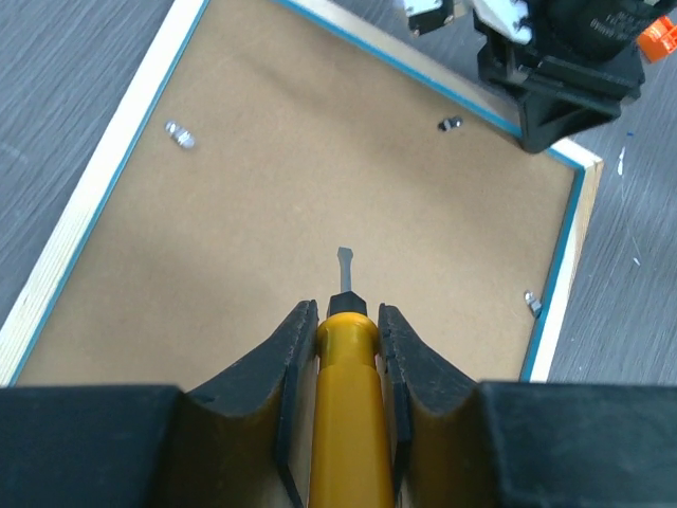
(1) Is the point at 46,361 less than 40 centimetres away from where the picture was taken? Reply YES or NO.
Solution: YES
